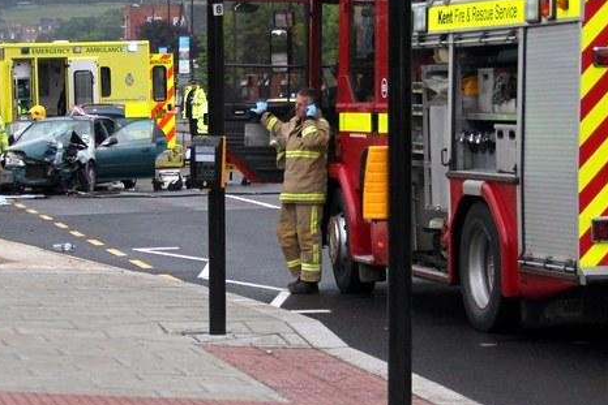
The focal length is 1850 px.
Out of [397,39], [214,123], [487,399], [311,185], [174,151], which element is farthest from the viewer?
[174,151]

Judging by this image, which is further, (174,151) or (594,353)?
(174,151)

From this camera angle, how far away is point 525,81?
13.2 meters

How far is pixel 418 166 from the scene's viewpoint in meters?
15.6

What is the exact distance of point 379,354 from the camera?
43.3 feet

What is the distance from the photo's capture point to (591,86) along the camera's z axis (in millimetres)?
12354

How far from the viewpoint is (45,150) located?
32.2 meters

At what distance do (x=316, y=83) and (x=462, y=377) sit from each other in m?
5.87

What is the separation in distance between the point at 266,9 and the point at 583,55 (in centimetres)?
590

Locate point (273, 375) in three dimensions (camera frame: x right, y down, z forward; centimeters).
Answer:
(-19, 108, 1161)

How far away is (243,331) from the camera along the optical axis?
44.4ft

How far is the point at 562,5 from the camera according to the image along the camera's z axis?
497 inches

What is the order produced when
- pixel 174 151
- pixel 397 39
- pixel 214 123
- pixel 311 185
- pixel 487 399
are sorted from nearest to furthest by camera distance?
pixel 397 39 → pixel 487 399 → pixel 214 123 → pixel 311 185 → pixel 174 151

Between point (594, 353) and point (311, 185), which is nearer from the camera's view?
point (594, 353)

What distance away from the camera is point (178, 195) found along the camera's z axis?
3177 cm

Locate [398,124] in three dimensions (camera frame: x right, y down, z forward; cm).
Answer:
(46, -38, 902)

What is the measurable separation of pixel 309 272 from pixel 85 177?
16131mm

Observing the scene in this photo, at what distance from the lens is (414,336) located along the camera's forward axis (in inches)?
560

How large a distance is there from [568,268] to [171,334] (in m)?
2.89

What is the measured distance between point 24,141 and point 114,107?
4.76m

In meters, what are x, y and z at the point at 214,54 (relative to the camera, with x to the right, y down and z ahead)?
(-0.63, -1.06, 13.13)

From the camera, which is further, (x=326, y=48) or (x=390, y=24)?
(x=326, y=48)

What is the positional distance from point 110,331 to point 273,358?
1522 mm
